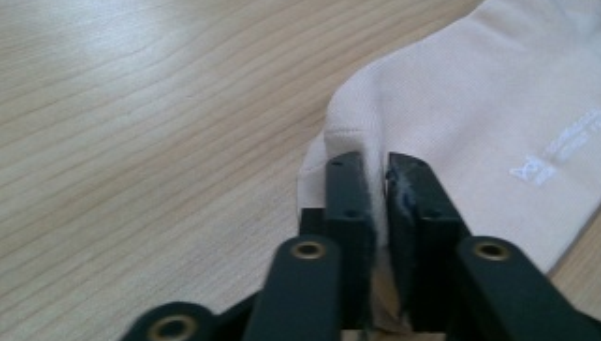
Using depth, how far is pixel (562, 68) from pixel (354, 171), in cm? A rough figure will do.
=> 12 cm
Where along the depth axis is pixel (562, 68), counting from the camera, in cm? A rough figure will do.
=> 15 cm
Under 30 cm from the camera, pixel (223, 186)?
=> Yep
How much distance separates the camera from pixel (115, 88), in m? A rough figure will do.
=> 0.15 m
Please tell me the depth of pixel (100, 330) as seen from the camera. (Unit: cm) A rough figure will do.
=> 10 cm
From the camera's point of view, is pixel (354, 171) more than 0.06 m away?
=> Yep
